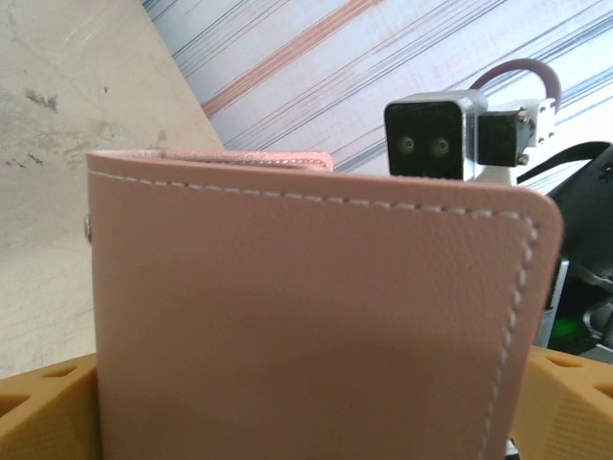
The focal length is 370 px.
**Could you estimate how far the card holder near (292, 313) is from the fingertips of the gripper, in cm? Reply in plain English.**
The card holder is located 3.8 cm from the end effector's fingertips.

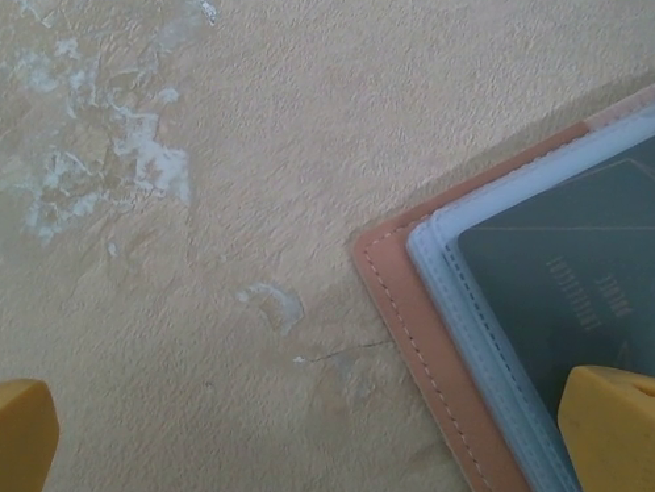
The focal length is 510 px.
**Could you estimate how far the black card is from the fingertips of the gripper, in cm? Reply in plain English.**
The black card is located 6.1 cm from the end effector's fingertips.

